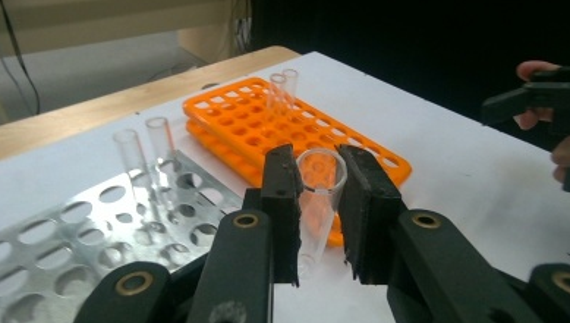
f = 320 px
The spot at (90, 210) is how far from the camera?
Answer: I'd estimate 8.4 in.
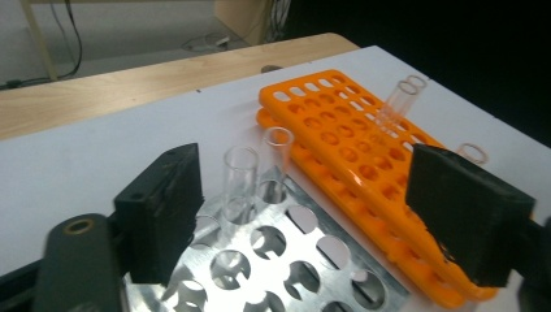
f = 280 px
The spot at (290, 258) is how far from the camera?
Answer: I'd estimate 5.4 in.
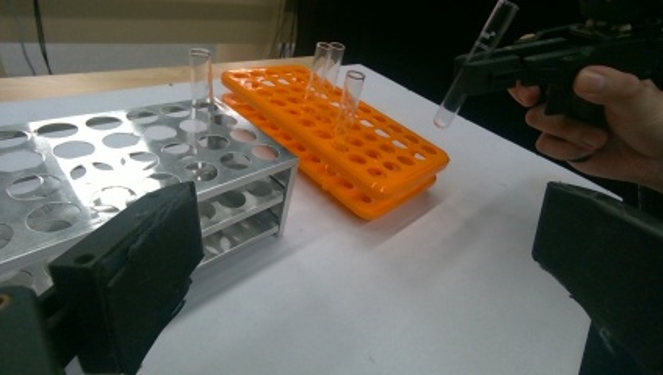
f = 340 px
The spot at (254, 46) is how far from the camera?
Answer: I'd estimate 70.9 in.
